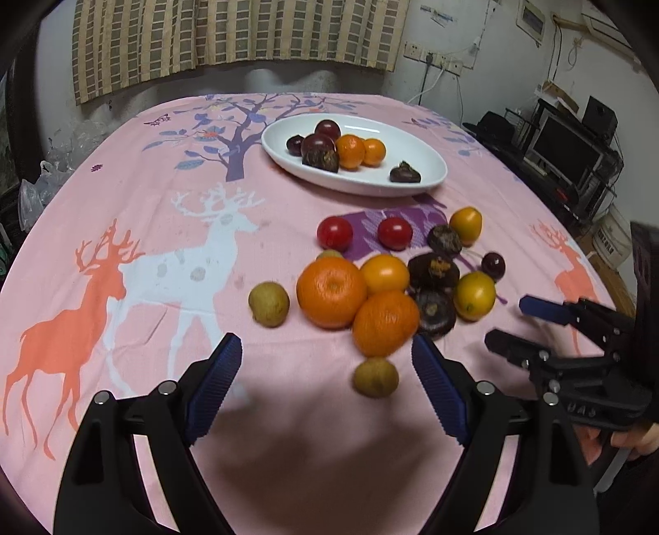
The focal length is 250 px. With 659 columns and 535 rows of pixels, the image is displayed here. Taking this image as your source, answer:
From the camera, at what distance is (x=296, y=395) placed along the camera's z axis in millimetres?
136

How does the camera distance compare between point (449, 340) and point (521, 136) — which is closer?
point (449, 340)

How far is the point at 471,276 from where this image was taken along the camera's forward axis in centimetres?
17.6

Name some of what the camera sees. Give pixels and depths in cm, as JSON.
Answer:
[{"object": "pink deer-print cloth", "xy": [123, 246], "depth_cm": 18.5}, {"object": "white oval plate", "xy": [428, 168], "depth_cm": 32.5}]

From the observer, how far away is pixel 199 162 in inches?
11.59

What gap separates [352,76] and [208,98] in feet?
2.24

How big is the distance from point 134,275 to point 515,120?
1708 mm

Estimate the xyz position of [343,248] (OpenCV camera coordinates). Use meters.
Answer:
(0.014, -0.019, 0.209)

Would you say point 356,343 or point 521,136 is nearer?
point 356,343

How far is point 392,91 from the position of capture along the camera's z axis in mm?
945

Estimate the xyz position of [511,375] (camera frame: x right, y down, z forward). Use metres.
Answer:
(0.151, 0.085, 0.152)

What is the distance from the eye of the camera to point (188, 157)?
11.91 inches

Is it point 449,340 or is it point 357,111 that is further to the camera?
point 357,111

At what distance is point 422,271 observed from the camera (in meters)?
0.18

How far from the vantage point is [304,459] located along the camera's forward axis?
0.11m

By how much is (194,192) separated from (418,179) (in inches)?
10.36

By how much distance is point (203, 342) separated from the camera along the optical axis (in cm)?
15.0

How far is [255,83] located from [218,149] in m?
0.79
